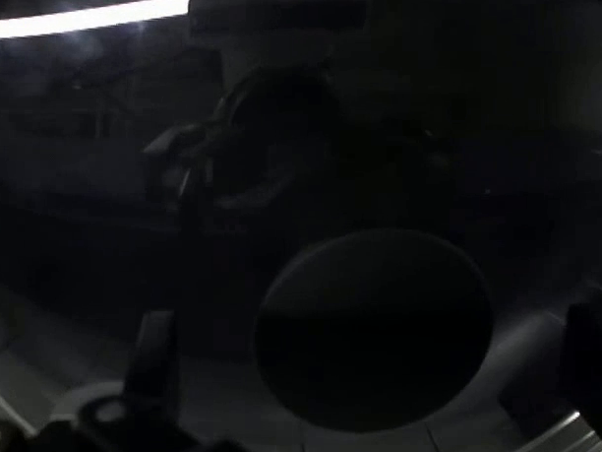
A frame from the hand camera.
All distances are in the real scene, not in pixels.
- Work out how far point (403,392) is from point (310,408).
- about 22 mm
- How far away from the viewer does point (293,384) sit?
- about 165 mm
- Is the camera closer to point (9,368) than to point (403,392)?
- no
